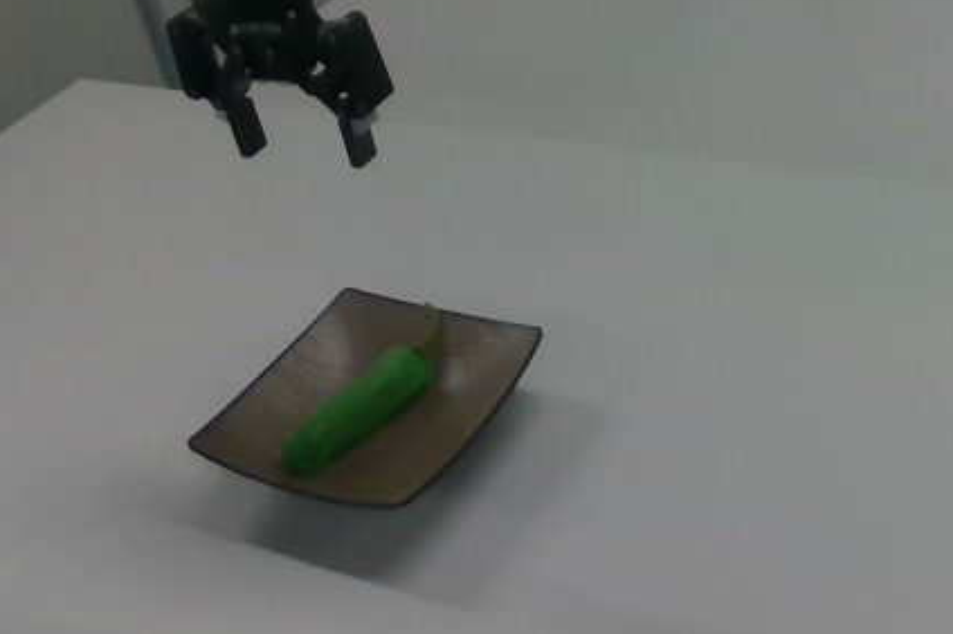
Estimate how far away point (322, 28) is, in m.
0.851
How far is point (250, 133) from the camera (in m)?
0.937
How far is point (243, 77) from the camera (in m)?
0.906
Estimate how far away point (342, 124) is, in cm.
88.2
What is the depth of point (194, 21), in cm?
89.3
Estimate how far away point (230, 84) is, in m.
0.894
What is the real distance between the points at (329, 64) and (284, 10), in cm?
5.8
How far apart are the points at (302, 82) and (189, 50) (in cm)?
9.1
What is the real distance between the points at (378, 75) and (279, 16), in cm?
7.0
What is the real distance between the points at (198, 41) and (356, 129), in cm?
12.2
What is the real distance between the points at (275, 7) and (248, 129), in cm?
12.7
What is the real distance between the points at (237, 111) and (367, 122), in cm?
10.0
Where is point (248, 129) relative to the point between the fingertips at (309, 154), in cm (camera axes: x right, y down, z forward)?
-4.3, -1.7, 0.7
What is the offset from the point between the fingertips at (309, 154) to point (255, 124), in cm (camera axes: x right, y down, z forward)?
-4.0, -2.1, 1.3
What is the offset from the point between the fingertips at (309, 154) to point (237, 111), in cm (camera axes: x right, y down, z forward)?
-4.8, -2.9, -0.4
